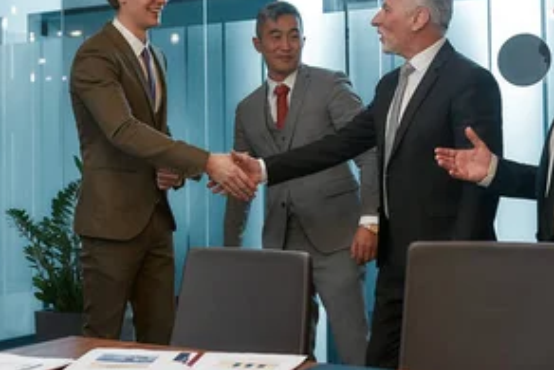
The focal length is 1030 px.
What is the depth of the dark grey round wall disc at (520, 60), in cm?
481.6
